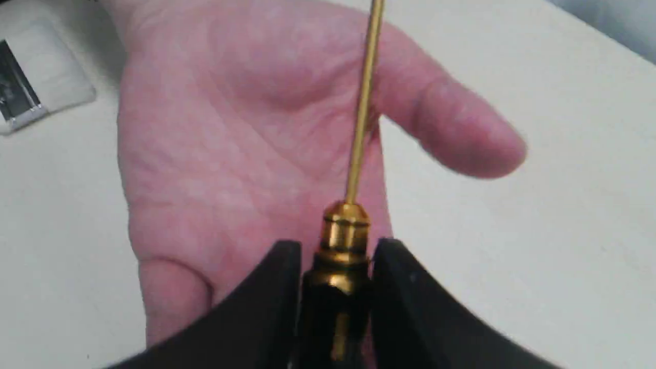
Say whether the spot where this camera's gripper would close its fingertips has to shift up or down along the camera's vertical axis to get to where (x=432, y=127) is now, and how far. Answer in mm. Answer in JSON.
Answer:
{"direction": "up", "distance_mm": 39}

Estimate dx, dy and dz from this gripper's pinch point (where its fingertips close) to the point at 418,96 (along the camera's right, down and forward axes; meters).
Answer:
(0.022, -0.047, 0.002)

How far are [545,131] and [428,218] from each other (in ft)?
0.397

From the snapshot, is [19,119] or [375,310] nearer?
[375,310]

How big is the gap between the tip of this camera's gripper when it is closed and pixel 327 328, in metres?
0.020

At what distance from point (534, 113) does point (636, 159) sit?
7.8 centimetres

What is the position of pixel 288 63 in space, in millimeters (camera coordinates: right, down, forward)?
(-11, -30, 126)

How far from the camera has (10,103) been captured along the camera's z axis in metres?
0.350

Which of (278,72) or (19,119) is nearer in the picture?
(278,72)

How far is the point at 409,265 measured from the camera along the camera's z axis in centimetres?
10.0

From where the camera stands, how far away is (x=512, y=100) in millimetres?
366

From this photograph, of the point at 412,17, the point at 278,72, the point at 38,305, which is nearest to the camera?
the point at 278,72

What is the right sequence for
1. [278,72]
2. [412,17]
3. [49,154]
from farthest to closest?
[412,17], [49,154], [278,72]

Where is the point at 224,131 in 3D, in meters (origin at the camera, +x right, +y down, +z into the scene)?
(-0.030, -0.012, 0.133)

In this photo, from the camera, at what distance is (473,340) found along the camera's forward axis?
72mm

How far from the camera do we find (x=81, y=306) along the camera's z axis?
283mm

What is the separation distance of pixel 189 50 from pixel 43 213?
0.249m

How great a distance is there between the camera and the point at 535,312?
11.08 inches

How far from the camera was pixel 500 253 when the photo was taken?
0.301m

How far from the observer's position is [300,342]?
0.346 feet

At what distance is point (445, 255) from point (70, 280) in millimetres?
240

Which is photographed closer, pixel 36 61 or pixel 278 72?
pixel 278 72

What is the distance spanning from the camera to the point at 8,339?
0.892ft

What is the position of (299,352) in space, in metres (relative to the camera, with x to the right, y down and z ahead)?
(-0.007, 0.041, 0.106)

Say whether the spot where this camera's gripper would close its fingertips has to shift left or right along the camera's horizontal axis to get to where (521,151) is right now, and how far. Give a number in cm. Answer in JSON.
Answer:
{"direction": "right", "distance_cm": 4.6}

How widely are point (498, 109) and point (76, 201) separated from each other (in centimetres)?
31.9

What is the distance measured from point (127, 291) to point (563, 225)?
28.8 centimetres
